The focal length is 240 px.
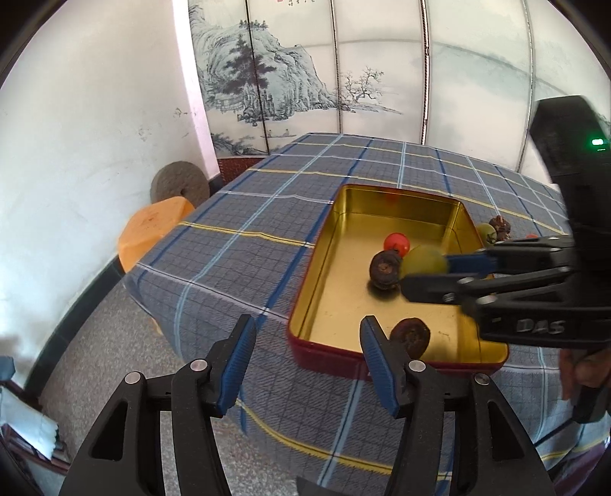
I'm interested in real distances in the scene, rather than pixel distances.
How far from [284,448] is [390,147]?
70.0 centimetres

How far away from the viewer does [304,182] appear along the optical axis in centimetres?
43.5

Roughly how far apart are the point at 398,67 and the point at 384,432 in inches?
45.98

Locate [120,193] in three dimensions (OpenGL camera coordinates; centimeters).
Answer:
(-114.4, 39.9, -107.1)

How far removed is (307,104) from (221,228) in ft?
3.706

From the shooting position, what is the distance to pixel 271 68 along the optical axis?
1.009 m

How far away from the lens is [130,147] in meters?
1.026

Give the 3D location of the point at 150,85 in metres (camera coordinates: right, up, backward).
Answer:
(-1.003, 1.113, -0.941)

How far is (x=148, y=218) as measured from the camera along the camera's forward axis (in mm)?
746

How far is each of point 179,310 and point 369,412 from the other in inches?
8.74

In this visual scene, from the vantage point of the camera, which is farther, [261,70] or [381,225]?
[261,70]

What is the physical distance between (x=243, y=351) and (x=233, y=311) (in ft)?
0.464

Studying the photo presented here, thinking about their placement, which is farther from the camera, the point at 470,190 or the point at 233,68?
the point at 233,68

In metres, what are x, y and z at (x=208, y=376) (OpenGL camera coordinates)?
(-0.035, -0.042, -0.070)

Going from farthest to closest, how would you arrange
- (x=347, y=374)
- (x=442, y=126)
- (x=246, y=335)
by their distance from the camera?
(x=442, y=126), (x=347, y=374), (x=246, y=335)

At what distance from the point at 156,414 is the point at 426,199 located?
344 millimetres

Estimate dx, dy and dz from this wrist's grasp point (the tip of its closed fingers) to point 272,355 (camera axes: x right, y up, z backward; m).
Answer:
(-0.030, -0.051, -0.064)

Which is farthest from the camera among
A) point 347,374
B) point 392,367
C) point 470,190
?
point 470,190

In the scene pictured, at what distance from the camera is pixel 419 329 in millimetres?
168

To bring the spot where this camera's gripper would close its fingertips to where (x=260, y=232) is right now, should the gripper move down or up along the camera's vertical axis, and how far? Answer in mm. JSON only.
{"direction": "up", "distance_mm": 70}

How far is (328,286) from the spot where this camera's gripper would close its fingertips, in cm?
11.8

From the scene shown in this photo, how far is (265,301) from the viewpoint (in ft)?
0.776

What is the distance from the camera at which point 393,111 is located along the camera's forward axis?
34.28 inches

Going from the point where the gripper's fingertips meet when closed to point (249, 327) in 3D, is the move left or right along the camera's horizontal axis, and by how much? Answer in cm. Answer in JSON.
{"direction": "left", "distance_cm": 2.7}

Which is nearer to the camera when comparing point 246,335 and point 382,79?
point 246,335

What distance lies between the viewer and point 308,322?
0.214 metres

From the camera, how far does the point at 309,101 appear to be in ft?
3.603
